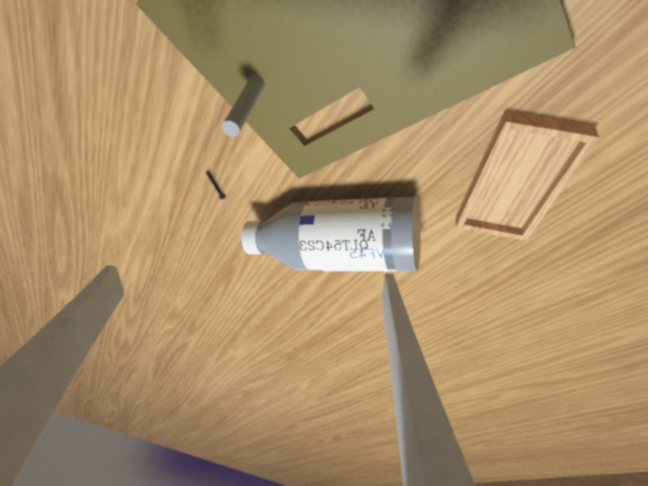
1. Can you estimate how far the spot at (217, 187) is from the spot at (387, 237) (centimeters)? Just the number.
16
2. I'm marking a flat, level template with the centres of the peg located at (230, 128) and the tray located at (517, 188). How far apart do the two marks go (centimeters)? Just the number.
19
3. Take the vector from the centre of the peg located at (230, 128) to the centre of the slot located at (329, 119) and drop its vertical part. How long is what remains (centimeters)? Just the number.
5
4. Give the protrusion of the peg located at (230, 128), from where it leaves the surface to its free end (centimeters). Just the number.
5
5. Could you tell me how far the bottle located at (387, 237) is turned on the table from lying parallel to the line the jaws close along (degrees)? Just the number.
16
